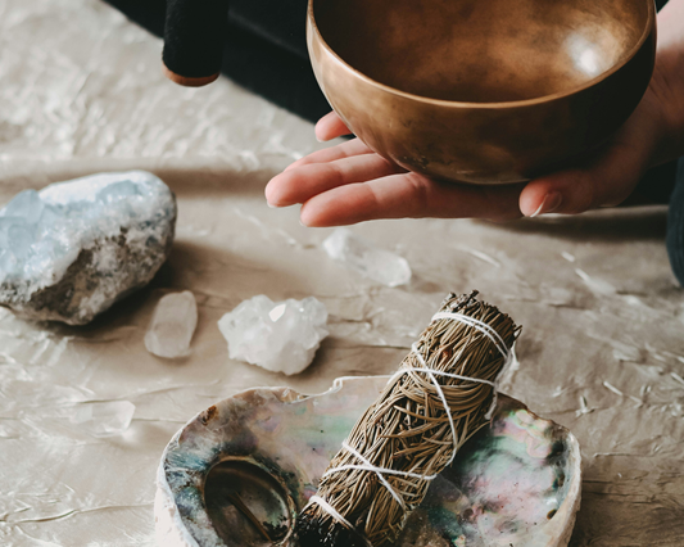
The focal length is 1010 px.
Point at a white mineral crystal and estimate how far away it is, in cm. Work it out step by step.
Location: (275, 333)
Endpoints: (222, 333), (327, 331)
Size in pixels = sqrt((327 - 222)**2 + (333 - 331)**2) = 105 px
Real size ~ 4.3 cm
Depth = focal length * real size / size in pixels = 1010 * 4.3 / 105 = 41.4 cm
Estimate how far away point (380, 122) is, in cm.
32.0
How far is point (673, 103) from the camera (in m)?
0.404
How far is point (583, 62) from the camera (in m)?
0.376
